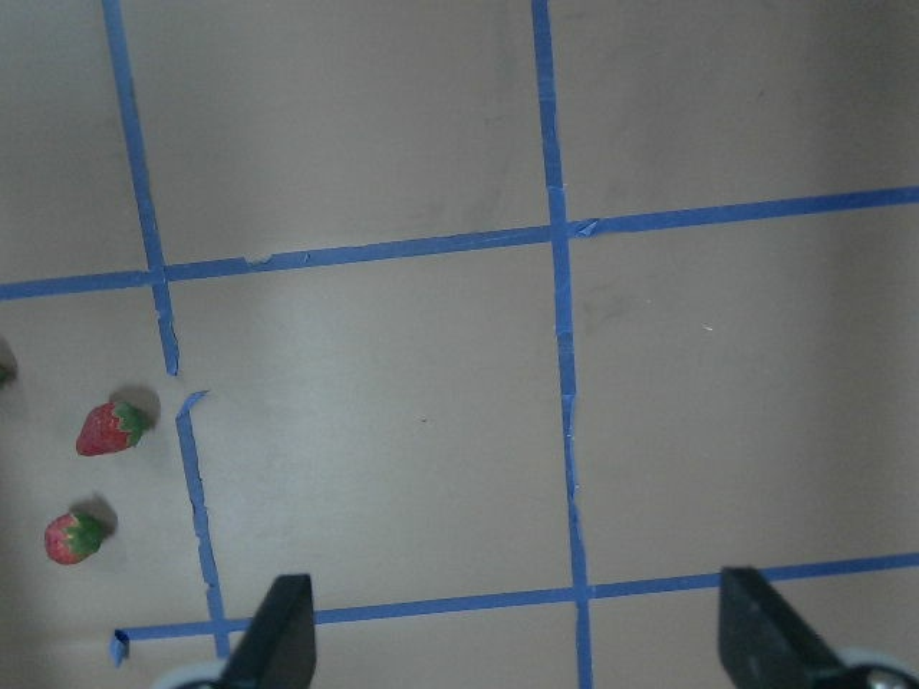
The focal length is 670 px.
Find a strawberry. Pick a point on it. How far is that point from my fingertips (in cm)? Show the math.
Where the fingertips would meet: at (512, 586), depth ≈ 16.0 cm
Strawberry: at (112, 429), depth ≈ 39.5 cm
Forward = object depth − fingertip depth = 39.5 − 16.0 = 23.5 cm
Right of the fingertips ≈ -21.9 cm
Down from the fingertips ≈ -0.8 cm
Straight-line distance = √(forward² + right² + down²) = √(23.5² + (-21.9)² + (-0.8)²) = 32.1 cm
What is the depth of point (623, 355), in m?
0.417
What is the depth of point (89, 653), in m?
0.457
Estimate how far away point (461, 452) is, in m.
0.429
